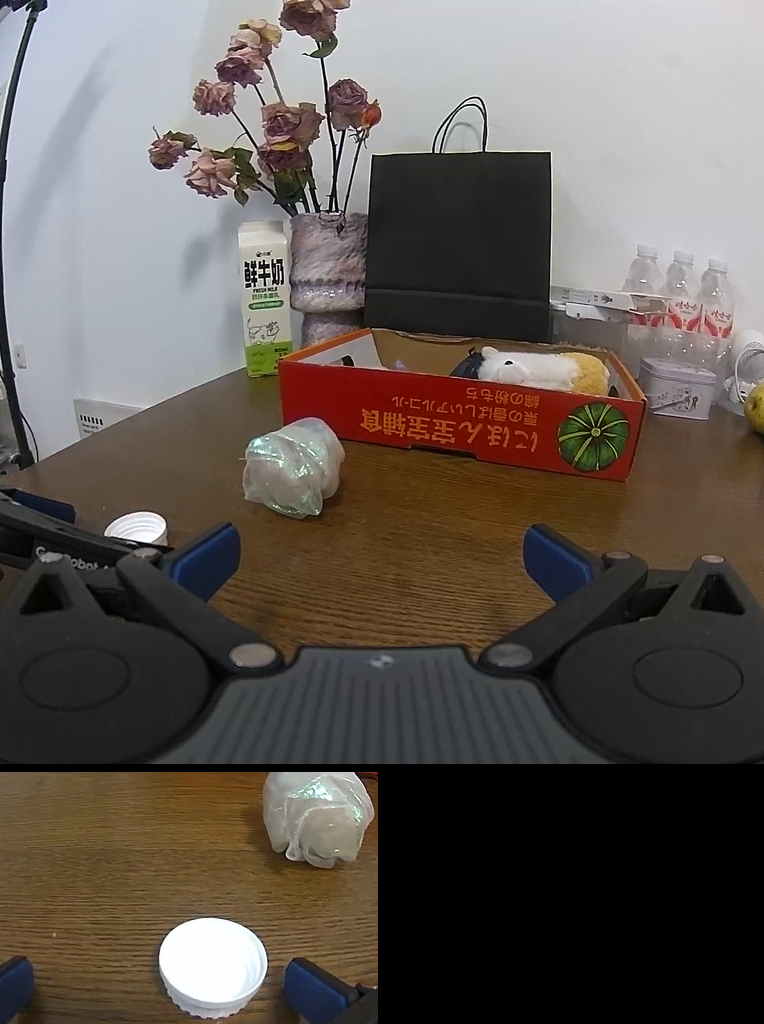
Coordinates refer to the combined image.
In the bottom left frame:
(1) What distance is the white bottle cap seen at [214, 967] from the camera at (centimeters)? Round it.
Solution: 14 cm or so.
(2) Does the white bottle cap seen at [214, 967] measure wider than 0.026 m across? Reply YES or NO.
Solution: YES
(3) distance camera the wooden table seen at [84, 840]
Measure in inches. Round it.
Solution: 9 in or so.
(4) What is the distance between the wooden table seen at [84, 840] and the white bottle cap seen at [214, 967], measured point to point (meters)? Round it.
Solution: About 0.13 m, straight-line.
